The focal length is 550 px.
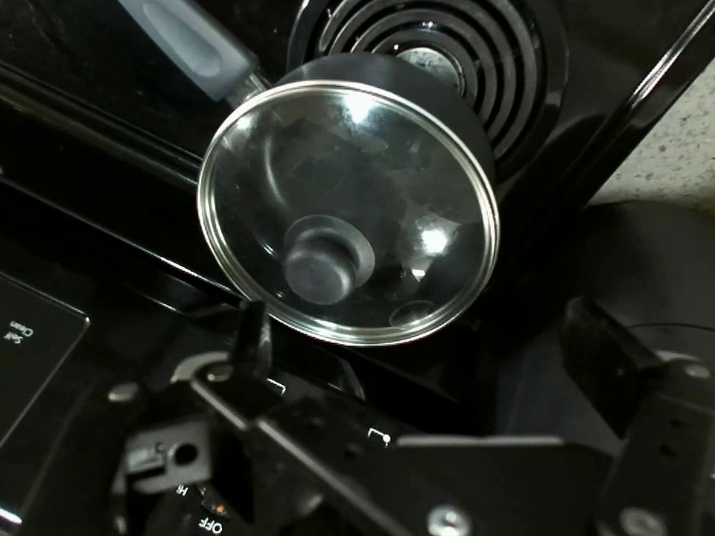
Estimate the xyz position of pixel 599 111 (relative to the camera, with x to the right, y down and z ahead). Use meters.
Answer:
(0.155, -0.101, 0.365)

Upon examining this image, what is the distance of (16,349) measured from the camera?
12.02 inches

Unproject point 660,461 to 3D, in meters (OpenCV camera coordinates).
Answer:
(0.046, 0.030, 0.087)

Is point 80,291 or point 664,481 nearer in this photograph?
point 664,481

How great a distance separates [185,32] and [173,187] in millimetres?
186

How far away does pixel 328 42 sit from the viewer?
0.366m

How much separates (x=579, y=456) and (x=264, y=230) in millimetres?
309

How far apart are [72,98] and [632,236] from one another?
452 millimetres

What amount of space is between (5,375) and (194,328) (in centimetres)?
10.9

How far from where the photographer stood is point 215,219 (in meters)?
0.370

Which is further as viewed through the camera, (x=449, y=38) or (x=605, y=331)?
(x=449, y=38)

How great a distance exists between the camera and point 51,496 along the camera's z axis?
0.079 m

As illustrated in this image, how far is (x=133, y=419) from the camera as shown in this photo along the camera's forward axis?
98 mm

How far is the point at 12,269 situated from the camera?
0.325 meters

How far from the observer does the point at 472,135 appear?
0.322 m

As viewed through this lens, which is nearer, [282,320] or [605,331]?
[605,331]

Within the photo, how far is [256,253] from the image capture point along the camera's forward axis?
1.286ft

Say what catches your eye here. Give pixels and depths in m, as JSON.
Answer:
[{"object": "lid", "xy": [359, 172], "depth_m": 0.333}]
